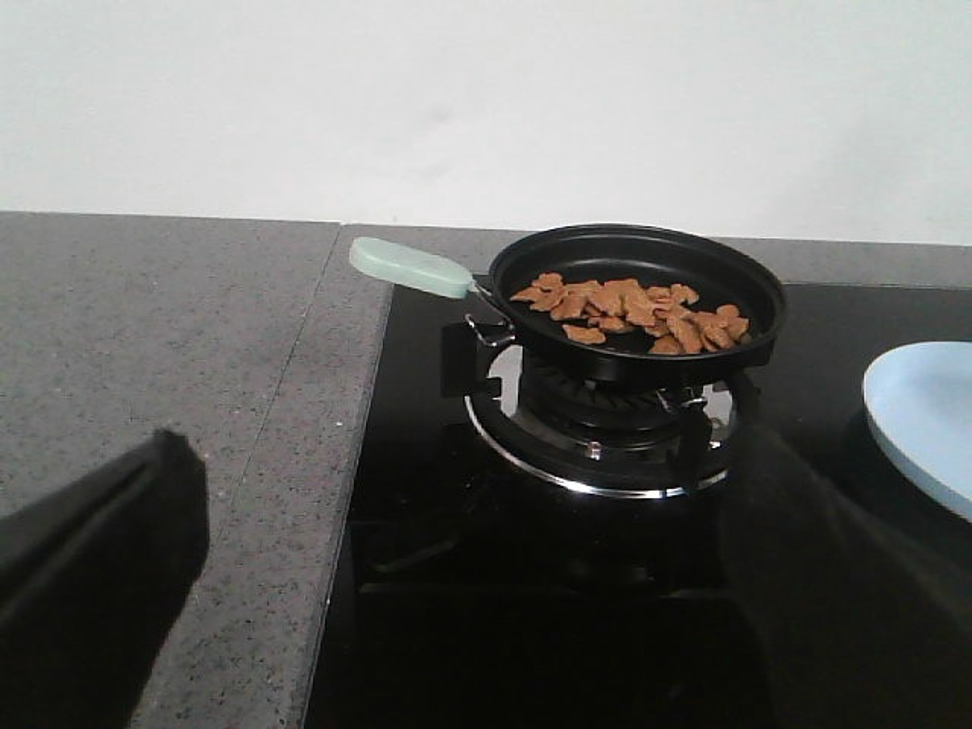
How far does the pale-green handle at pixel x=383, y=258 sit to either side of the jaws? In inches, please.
Should be 1.8 in to the left.
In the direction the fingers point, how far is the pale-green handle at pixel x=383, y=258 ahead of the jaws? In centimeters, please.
Estimated 26.1 cm.
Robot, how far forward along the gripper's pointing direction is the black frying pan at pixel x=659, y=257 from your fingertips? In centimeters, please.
Estimated 37.5 cm.
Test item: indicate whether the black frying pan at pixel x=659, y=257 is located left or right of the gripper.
Hmm, right.
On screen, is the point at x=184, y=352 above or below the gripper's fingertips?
The point at x=184, y=352 appears above the gripper's fingertips in the camera image.
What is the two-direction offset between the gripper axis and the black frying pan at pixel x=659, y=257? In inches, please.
You'd move 4.7 in to the right and 2.1 in down.
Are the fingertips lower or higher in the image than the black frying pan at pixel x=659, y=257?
In the image, the fingertips appear lower than the black frying pan at pixel x=659, y=257.
